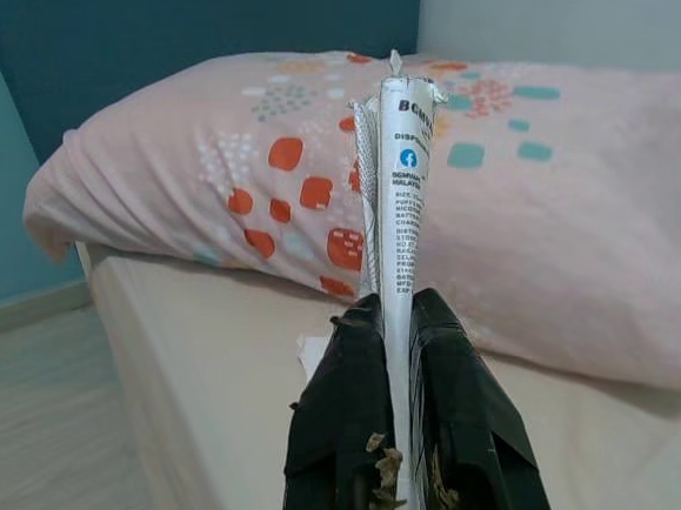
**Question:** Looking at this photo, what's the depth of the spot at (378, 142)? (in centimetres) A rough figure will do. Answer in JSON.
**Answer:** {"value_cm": 12}

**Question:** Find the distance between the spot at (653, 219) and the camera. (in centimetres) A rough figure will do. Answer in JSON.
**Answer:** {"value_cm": 31}

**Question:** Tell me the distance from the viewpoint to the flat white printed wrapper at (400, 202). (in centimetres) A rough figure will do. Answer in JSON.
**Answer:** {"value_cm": 11}

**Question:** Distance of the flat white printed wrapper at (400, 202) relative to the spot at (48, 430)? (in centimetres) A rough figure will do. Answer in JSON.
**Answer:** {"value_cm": 97}

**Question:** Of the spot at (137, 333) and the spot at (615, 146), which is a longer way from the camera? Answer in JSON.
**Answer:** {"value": "spot at (137, 333)"}

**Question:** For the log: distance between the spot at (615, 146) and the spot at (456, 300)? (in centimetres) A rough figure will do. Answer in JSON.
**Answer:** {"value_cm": 16}

